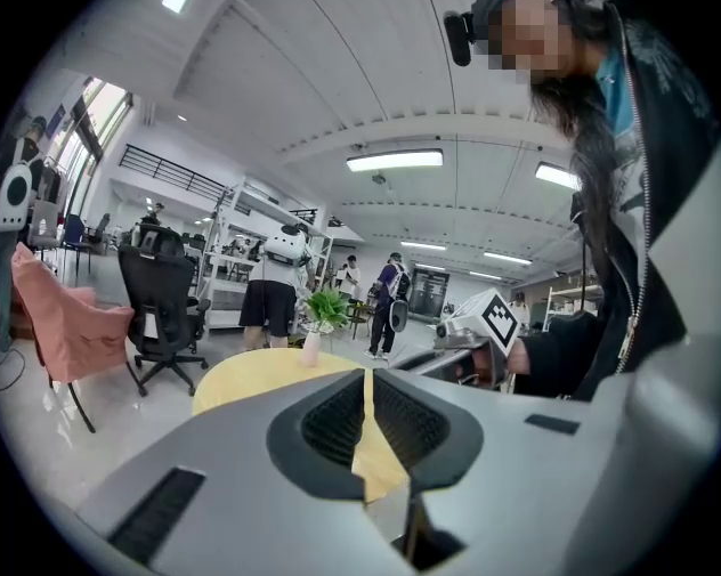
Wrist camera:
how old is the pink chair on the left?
Can't tell the chair's age from a photo.

Looking at this photo, is the surface at column 351, row 426 farther from the camera than the table seen at column 241, row 378?
No

Estimate how far from the lens the surface at column 212, row 345 is. Give it in m.
1.56 m

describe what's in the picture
A fisheye view past gripper jaws into a bright white workshop, with a round yellow table holding a plant in a vase, pink and black chairs on the left, a person with long dark hair holding a device with a marker cube on the right, and other people in the background.

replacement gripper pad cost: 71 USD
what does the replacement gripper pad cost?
The replacement gripper pad costs 71 USD.

is the surface at column 516, row 233 more distant from the lens than the surface at column 216, row 373
Yes

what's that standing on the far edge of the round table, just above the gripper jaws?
It's a green leafy plant in a small pale pink vase.

